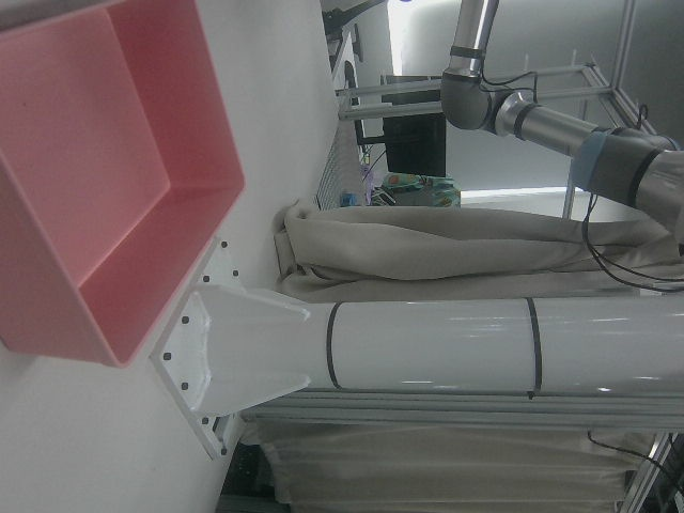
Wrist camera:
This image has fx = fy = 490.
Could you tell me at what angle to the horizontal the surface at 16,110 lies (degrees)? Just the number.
1
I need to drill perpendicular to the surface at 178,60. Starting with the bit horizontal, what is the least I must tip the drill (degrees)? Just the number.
1
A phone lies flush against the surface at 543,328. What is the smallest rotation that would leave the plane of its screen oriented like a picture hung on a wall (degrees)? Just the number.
2
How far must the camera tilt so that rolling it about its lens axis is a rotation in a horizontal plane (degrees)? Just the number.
79
